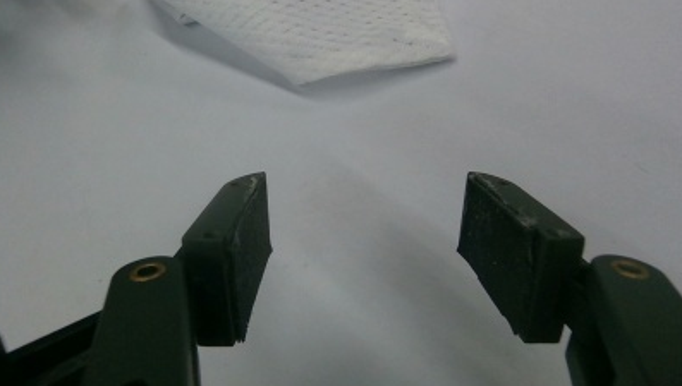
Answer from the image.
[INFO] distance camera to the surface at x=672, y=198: 0.13 metres
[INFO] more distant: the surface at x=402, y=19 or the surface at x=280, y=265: The surface at x=402, y=19
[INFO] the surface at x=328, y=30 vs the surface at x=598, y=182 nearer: The surface at x=598, y=182
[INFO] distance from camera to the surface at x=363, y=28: 0.19 metres
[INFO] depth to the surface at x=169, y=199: 0.17 metres
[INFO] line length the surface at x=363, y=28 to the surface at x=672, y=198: 0.15 metres
